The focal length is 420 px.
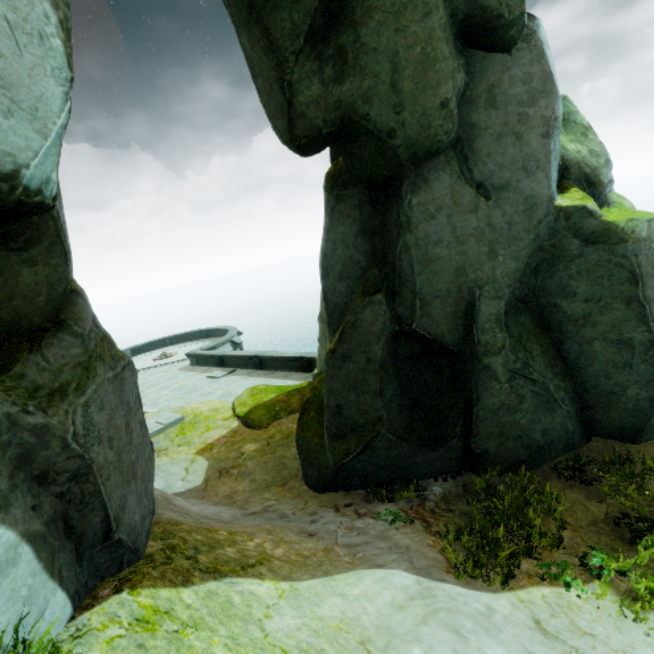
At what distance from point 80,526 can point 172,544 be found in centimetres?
151

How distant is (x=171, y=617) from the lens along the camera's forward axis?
368 cm

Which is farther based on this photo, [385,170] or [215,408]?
[215,408]

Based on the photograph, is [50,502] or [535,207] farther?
[535,207]

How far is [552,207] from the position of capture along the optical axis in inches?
310

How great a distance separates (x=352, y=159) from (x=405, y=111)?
1.25m

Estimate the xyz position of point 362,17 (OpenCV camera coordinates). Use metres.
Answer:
(0.50, -4.66, 6.59)

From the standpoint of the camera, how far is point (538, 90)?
7588 mm

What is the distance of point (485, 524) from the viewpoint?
277 inches

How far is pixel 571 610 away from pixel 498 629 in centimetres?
129

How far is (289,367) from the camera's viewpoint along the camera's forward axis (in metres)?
21.6

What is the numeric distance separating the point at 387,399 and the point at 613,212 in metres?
5.40

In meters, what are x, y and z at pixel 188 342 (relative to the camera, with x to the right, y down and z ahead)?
(-12.76, 1.45, 37.75)

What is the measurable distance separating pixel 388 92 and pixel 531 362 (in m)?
5.29

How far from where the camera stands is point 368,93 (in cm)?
689

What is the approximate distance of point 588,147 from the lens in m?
8.92

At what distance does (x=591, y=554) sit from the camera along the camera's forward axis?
22.4 ft

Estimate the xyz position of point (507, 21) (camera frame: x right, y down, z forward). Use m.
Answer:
(2.70, -4.61, 6.78)

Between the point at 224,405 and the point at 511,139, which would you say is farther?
the point at 224,405

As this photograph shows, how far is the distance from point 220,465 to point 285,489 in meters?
2.76

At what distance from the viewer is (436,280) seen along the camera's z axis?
25.4 ft

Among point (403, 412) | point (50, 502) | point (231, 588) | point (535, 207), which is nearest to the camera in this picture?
point (50, 502)

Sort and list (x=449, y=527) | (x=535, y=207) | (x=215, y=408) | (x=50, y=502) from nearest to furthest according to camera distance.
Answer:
(x=50, y=502), (x=449, y=527), (x=535, y=207), (x=215, y=408)
